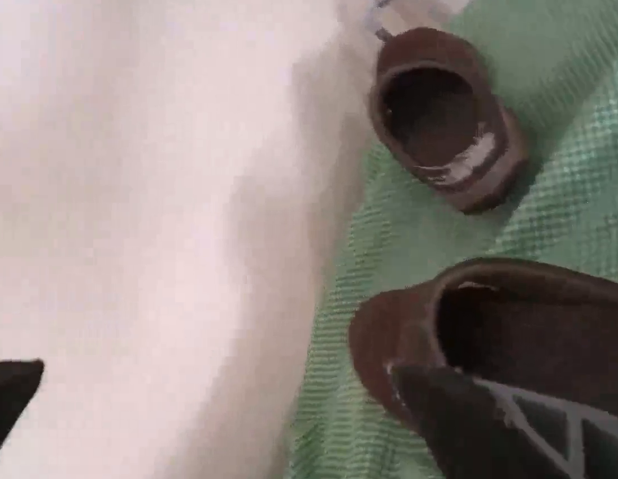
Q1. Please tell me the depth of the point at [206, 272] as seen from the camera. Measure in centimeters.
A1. Roughly 48.5 centimeters from the viewpoint.

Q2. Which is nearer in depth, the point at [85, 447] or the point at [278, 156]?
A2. The point at [85, 447], by the look of it.

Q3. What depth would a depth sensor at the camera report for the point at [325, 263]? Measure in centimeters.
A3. It's about 57.9 centimeters away.

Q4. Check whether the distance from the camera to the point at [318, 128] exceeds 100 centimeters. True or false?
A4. false

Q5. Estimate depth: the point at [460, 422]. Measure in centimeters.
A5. Maybe 9.6 centimeters.

